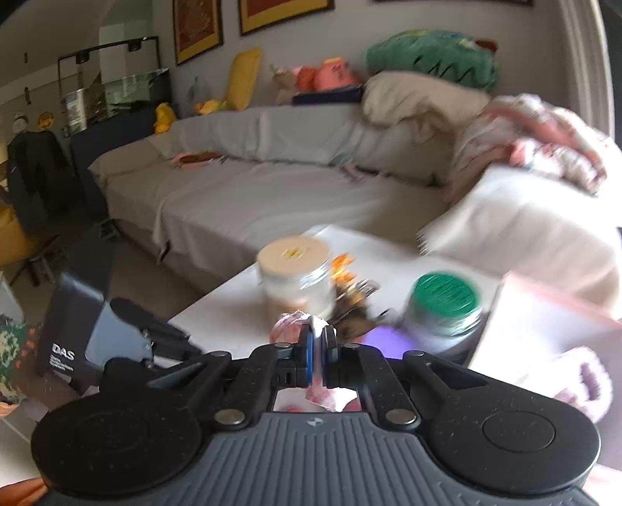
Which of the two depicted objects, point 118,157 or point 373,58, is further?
point 118,157

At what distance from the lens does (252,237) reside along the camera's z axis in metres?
0.725

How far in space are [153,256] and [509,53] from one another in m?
2.027

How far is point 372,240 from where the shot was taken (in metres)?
0.488

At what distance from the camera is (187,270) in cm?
109.2

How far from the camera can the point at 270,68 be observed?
49.02 inches

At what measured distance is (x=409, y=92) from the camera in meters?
0.787

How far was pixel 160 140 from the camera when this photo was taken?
5.968 ft

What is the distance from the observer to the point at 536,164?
14.76 inches

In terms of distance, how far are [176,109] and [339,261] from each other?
2.356 m

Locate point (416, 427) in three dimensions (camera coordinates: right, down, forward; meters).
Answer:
(0.021, 0.034, 0.051)

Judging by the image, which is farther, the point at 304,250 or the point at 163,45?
the point at 163,45

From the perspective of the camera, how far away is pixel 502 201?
0.319 meters

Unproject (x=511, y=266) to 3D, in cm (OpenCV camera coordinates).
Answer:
(27.1, 0.4, 33.4)

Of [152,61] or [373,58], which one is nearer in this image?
[373,58]

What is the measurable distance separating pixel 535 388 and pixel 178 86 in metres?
2.686

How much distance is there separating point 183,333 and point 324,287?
148mm

